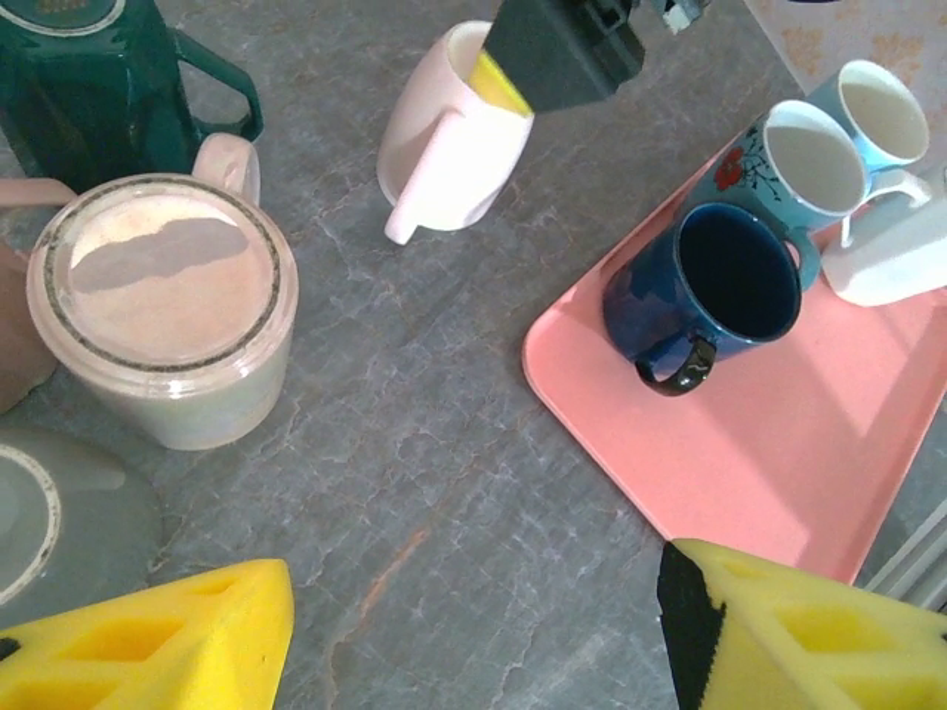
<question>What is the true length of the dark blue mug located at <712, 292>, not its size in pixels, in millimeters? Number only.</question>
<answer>115</answer>
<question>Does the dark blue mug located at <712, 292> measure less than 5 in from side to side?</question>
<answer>Yes.</answer>
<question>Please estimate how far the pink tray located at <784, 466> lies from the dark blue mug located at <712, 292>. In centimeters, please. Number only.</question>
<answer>13.4</answer>
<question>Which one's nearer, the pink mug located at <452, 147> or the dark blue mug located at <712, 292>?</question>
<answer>pink mug</answer>
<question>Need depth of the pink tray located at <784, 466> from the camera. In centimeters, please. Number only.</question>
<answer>40.6</answer>
